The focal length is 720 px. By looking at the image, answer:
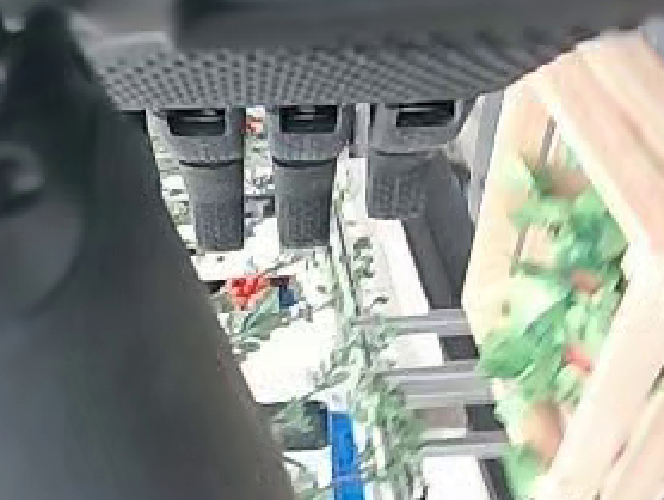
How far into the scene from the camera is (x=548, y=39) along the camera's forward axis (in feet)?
0.23

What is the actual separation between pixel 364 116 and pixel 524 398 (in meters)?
0.74

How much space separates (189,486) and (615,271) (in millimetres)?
684

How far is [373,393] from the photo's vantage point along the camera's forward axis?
1326 millimetres

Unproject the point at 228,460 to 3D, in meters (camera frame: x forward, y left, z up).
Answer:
(0.061, 0.009, -0.018)

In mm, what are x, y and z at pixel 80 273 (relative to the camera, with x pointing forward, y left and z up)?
(49, 18, -2)

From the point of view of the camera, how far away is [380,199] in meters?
0.18

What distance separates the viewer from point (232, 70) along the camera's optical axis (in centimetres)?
9.7

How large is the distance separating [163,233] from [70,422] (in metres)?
0.02

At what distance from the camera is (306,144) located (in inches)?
6.30

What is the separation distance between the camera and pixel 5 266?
4.6cm

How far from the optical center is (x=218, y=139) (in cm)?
14.8

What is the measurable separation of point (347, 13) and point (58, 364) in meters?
0.03

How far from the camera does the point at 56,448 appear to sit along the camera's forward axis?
0.05 metres

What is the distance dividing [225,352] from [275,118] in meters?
0.09

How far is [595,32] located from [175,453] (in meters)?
0.05

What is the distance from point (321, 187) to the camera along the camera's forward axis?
17.3cm

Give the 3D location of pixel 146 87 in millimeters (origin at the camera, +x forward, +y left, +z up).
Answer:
(97, 26, 22)
